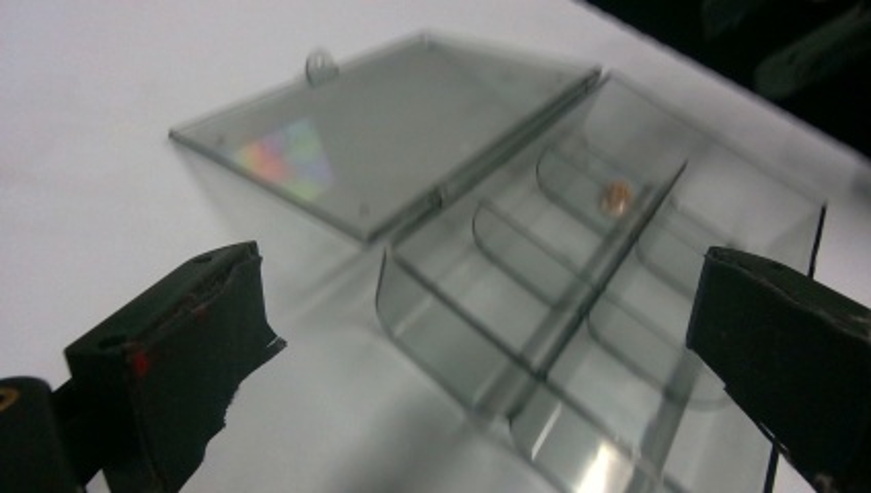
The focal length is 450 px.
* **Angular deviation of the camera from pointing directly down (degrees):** 40 deg
